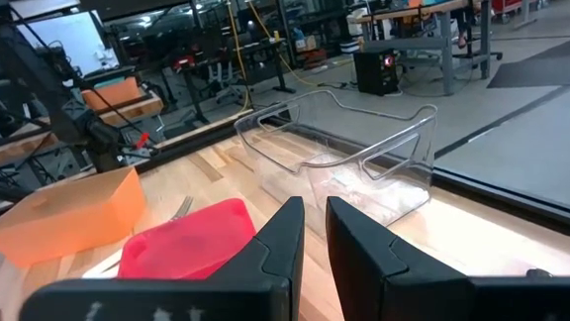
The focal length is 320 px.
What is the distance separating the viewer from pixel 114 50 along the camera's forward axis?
157.83 inches

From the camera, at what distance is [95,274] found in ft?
1.29

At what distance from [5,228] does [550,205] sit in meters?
0.64

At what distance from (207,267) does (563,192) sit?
1.86 meters

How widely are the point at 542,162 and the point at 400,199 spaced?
1937 millimetres

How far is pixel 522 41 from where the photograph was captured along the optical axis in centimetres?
404.1

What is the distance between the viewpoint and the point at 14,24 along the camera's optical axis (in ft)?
1.77

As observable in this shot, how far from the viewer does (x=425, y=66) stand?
3.64 meters

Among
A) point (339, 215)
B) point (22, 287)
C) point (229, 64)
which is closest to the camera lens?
point (339, 215)

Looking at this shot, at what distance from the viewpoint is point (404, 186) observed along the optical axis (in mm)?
345

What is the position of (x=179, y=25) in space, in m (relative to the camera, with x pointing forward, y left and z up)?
(4.219, 1.385, 1.776)

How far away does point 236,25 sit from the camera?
14.601 feet

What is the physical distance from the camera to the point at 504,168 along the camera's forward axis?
181.1 cm

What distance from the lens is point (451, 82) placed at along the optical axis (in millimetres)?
3081

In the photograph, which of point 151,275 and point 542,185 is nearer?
point 151,275

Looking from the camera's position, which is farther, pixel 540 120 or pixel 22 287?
pixel 540 120

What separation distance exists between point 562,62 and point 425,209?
380.0cm

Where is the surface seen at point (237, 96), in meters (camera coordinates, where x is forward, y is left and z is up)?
(5.154, 0.751, 1.021)

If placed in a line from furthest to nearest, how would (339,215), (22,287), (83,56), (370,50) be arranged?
1. (83,56)
2. (370,50)
3. (22,287)
4. (339,215)

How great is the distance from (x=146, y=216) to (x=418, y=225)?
39.7 centimetres

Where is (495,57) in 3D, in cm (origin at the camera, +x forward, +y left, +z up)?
(362.7, -243.0, 118.3)

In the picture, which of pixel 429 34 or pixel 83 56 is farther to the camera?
pixel 83 56

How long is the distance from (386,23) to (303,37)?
5.932 ft
